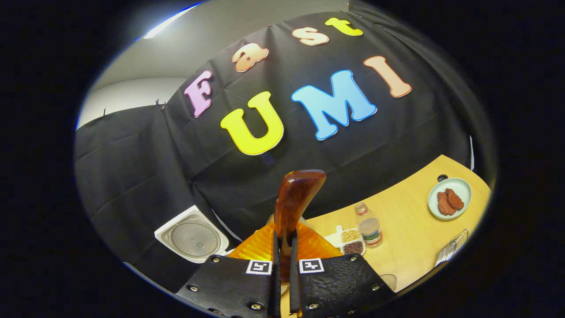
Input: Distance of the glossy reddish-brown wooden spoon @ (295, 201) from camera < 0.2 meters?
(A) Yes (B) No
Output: (A) Yes
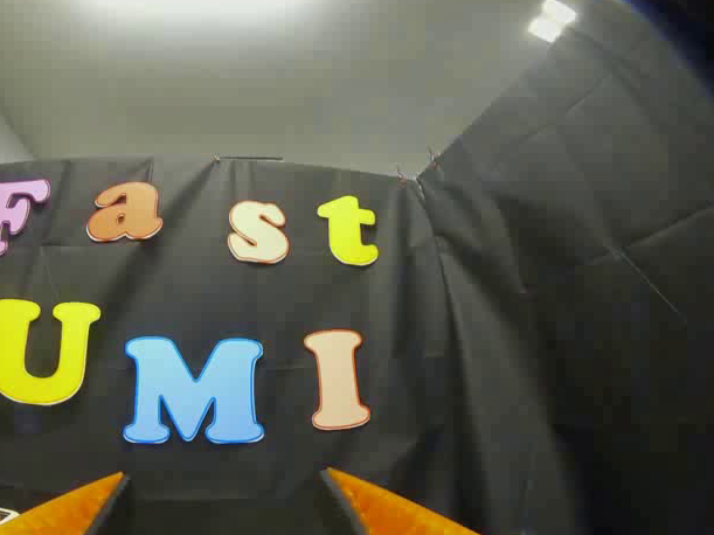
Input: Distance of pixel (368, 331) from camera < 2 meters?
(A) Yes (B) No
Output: (A) Yes
